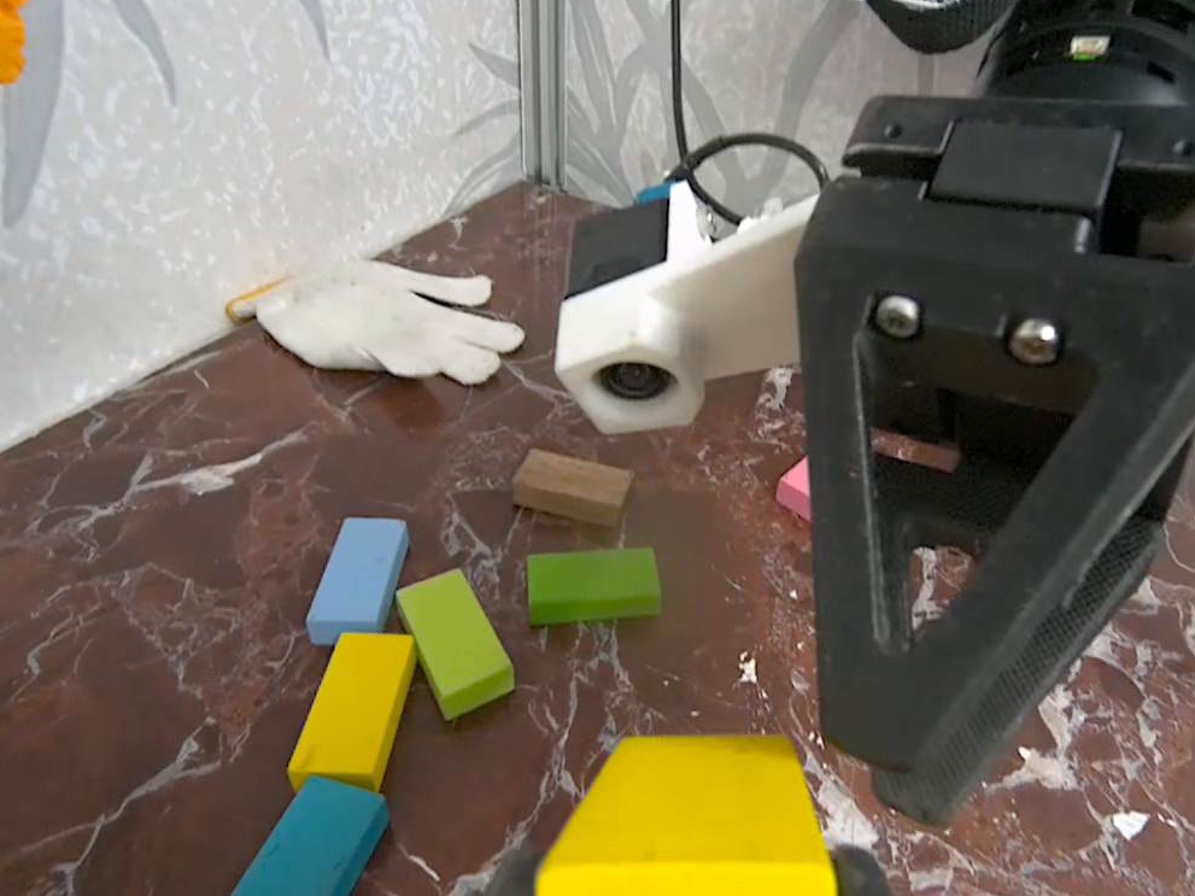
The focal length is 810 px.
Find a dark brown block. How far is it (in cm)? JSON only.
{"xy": [573, 487], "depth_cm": 42.4}
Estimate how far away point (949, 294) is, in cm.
13.0
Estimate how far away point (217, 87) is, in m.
0.520
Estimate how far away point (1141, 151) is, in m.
0.125
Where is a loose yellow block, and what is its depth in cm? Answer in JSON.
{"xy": [352, 709], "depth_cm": 31.2}
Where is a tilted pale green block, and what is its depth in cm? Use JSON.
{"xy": [454, 640], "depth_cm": 34.2}
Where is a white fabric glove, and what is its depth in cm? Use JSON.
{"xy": [388, 317], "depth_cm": 54.1}
